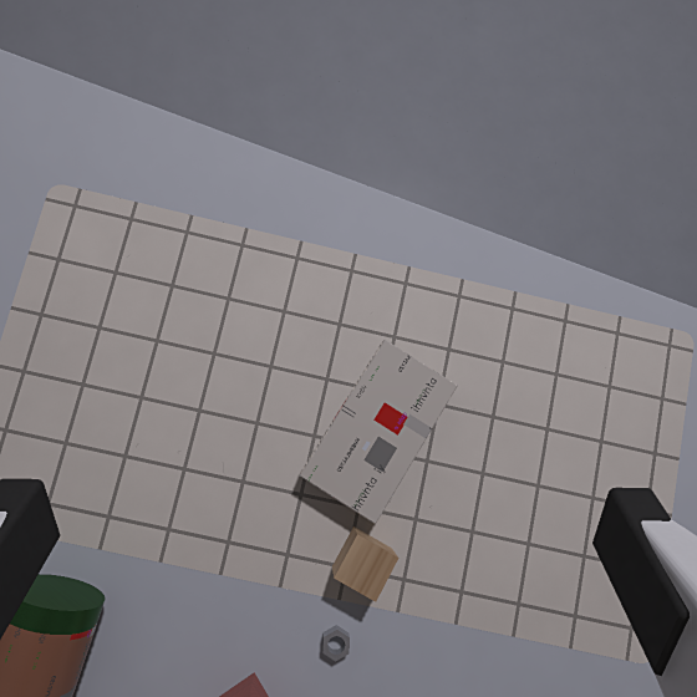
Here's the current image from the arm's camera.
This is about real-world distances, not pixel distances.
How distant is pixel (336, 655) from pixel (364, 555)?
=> 80 millimeters
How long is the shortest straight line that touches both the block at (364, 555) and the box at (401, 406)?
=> 11 millimeters
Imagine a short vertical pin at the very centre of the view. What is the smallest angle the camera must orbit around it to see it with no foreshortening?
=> 81°
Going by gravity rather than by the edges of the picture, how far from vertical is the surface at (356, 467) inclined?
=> 90°
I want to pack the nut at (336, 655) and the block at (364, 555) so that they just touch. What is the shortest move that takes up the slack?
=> 35 millimeters
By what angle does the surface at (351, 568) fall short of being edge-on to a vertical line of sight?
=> 90°
